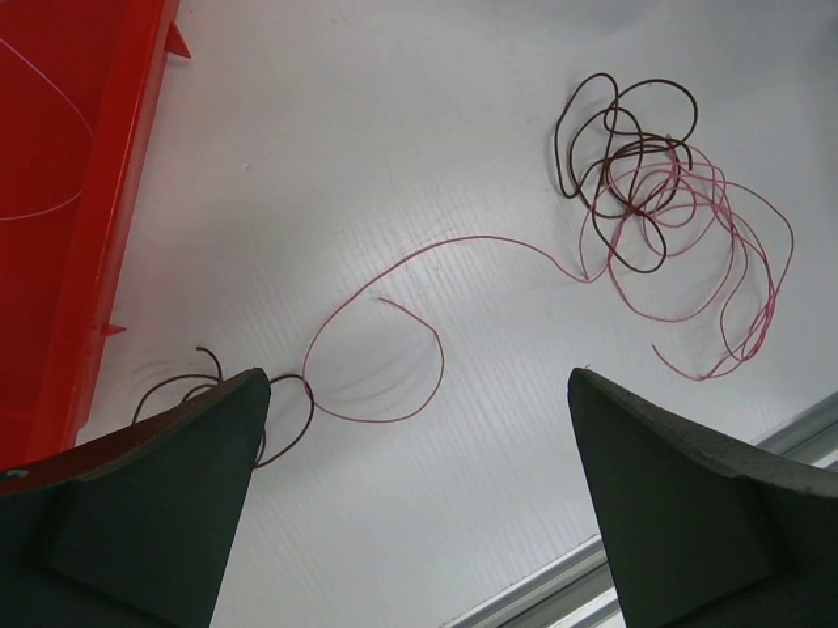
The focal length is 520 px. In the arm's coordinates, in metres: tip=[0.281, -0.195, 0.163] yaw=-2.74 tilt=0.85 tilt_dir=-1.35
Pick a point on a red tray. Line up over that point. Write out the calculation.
Red tray: pixel (100, 49)
Where the gripper would land: (367, 337)
Gap right in the picture ≈ -0.133 m
Gap up in the picture ≈ 0.147 m
Picture right, in the arm's axes = (cos(yaw), sin(yaw)) = (cos(-2.74), sin(-2.74)) = (-0.920, -0.391)
Picture up, in the arm's axes = (-sin(yaw), cos(yaw)) = (0.391, -0.920)
Move = gap right · picture right + gap up · picture up = -0.133 · (-0.920, -0.391) + 0.147 · (0.391, -0.920) = (0.180, -0.083) m
Goal = tip + move = (0.281, -0.195) + (0.180, -0.083) = (0.461, -0.278) m
Distance to move = √(0.180² + (-0.083)²) = 0.198 m
Lined up before moving (within 0.02 m)? 0.198 ≥ 0.02, so no
